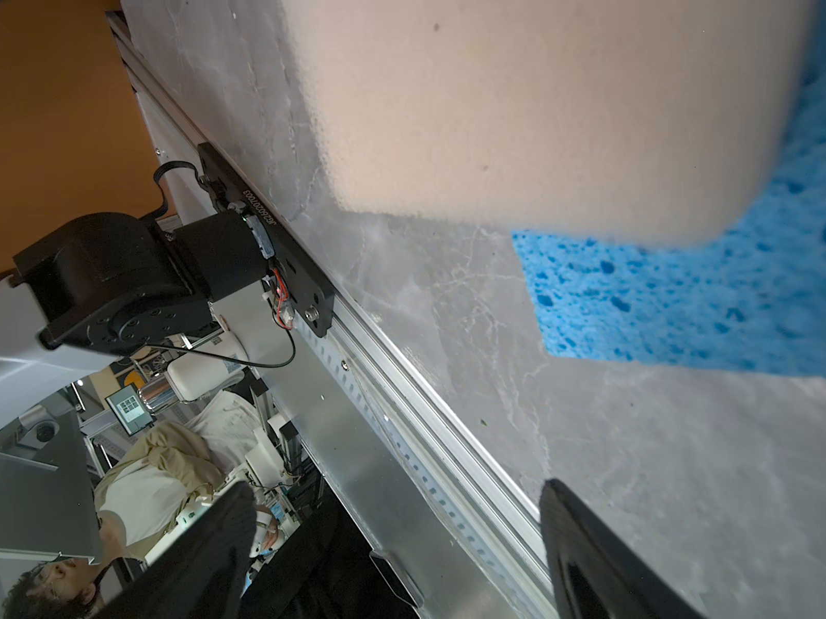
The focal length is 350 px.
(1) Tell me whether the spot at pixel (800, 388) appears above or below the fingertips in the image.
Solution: above
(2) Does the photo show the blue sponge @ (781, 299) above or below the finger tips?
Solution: above
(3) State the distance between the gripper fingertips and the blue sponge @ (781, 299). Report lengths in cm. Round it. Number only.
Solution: 10
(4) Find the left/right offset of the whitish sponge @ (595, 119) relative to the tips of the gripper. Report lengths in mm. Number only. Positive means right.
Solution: 34
